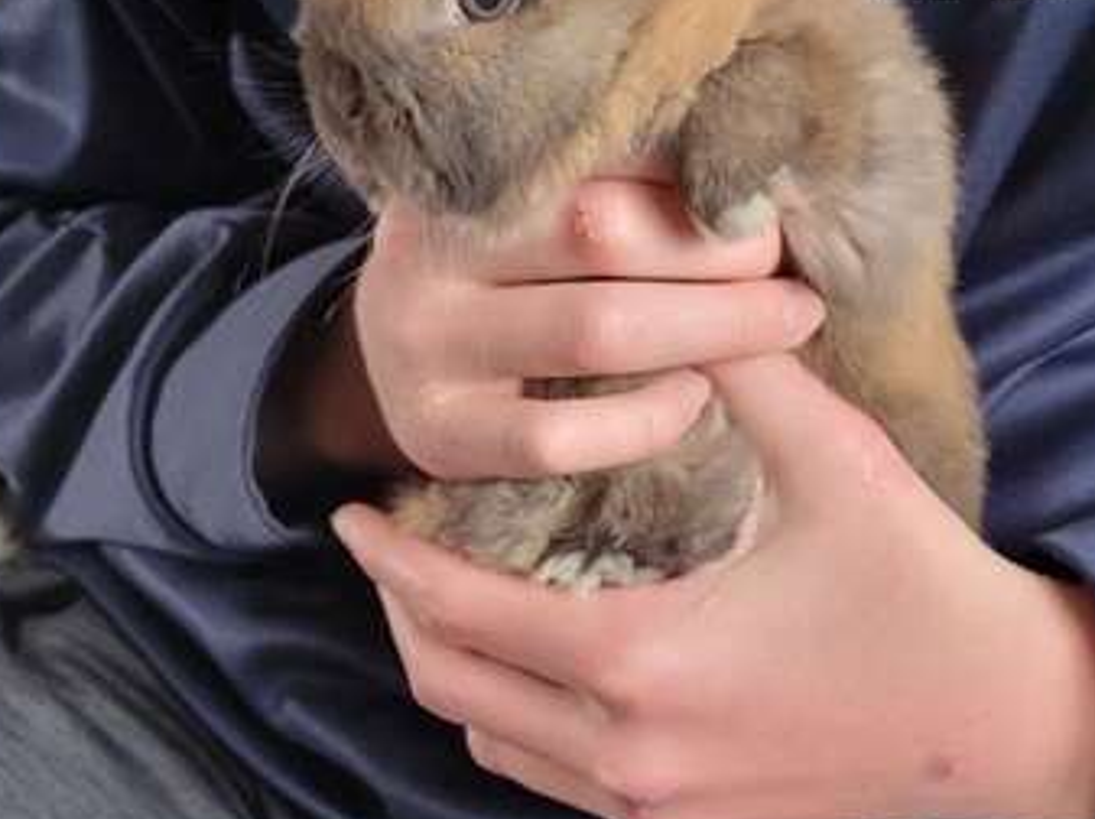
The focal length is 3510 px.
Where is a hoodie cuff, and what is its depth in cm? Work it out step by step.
Location: (235, 407)
Endpoints: (196, 537), (290, 258)
Size in pixels = sqrt((290 - 196)^2 + (537 - 258)^2) = 294 px
Real size: about 7.8 cm
Depth = focal length * real size / size in pixels = 3510 * 7.8 / 294 = 93.1 cm
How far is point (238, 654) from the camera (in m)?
0.955
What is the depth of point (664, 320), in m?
0.799
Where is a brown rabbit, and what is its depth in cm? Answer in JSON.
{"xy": [609, 60], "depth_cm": 78.9}
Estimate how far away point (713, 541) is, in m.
0.853
